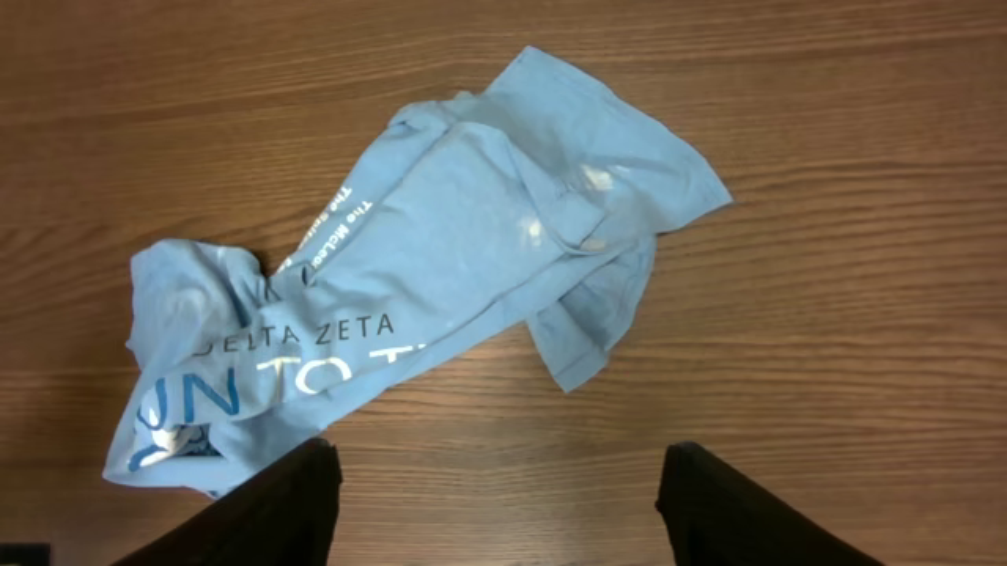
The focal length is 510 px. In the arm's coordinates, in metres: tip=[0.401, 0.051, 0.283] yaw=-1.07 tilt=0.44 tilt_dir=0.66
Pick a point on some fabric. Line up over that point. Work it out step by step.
Fabric: at (515, 189)
Where the gripper would land: (527, 330)
Gap right in the image ≈ -0.009 m
Gap up in the image ≈ 0.100 m
Image right, in the arm's axes = (cos(yaw), sin(yaw)) = (cos(-1.07), sin(-1.07)) = (0.480, -0.877)
Image up, in the arm's axes = (-sin(yaw), cos(yaw)) = (0.877, 0.480)
Move = gap right · image right + gap up · image up = -0.009 · (0.480, -0.877) + 0.100 · (0.877, 0.480) = (0.083, 0.056) m
Goal = tip + move = (0.401, 0.051) + (0.083, 0.056) = (0.484, 0.107) m
Distance to move = √(0.083² + 0.056²) = 0.100 m
Lined up before moving (within 0.02 m)? 0.100 ≥ 0.02, so no
